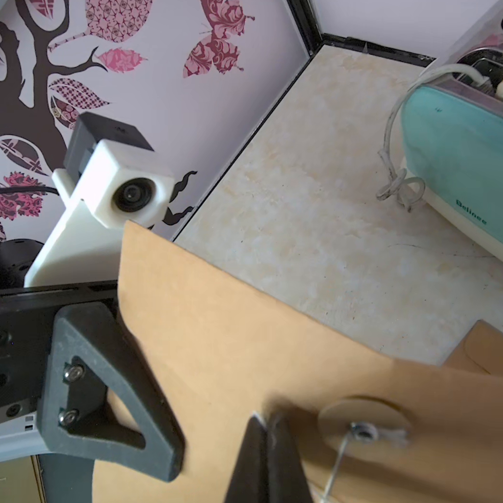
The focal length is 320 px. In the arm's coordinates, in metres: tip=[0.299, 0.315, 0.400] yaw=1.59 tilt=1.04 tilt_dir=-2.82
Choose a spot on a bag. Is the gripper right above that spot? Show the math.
Bag: at (238, 330)
Going straight down, the gripper lands at: (409, 439)
Offset right in the picture: about -0.004 m
Offset up in the picture: about 0.027 m
Picture right, in the arm's axes = (cos(yaw), sin(yaw)) = (cos(1.59), sin(1.59)) = (-0.019, 1.000)
Picture up, in the arm's axes = (-sin(yaw), cos(yaw)) = (-1.000, -0.019)
Move = offset right * picture right + offset up * picture up = -0.004 * (-0.019, 1.000) + 0.027 * (-1.000, -0.019) = (-0.027, -0.005) m
Target = tip + move = (0.299, 0.315) + (-0.027, -0.005) = (0.272, 0.310) m
Length of the move = sqrt((-0.027)^2 + (-0.005)^2) = 0.027 m
Lined up (within 0.02 m)? 0.027 >= 0.02, so no
